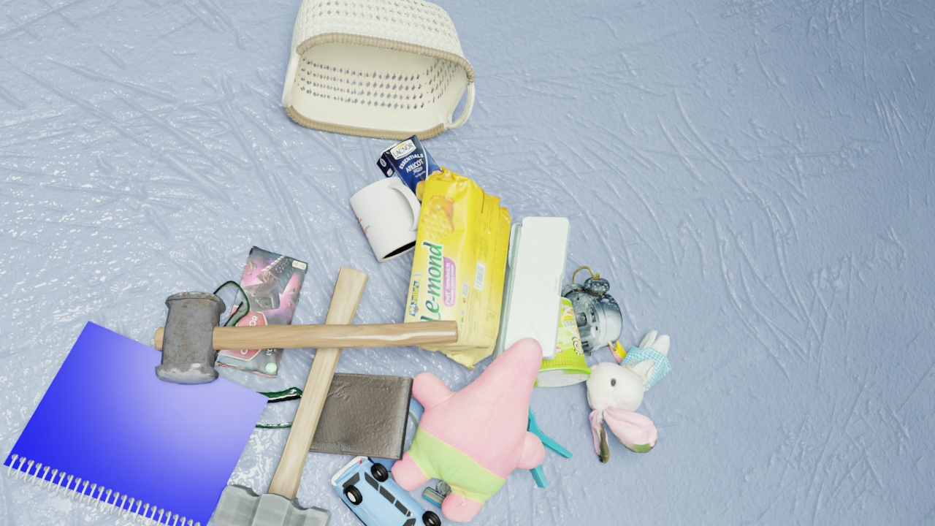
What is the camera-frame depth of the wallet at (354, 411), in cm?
80.7
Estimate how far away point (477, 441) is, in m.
0.770
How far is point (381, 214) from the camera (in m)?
0.845
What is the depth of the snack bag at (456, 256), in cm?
86.6
